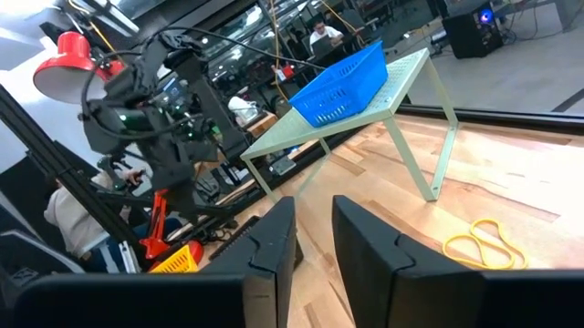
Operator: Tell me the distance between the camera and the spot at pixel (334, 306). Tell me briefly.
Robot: About 35.8 cm.
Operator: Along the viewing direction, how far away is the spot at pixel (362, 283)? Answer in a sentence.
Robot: The spot at pixel (362, 283) sits about 7.7 cm away.
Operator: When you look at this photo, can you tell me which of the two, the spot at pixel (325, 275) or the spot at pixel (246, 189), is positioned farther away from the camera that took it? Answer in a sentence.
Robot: The spot at pixel (246, 189) is further away.
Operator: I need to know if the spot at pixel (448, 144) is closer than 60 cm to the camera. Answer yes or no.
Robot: Yes.
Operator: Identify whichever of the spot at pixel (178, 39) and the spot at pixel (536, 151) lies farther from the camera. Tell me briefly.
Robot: The spot at pixel (178, 39).
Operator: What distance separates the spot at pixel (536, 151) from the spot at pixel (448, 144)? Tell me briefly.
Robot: roughly 13.5 cm
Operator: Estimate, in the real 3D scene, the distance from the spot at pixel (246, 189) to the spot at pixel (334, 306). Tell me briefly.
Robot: 52.4 cm or so.
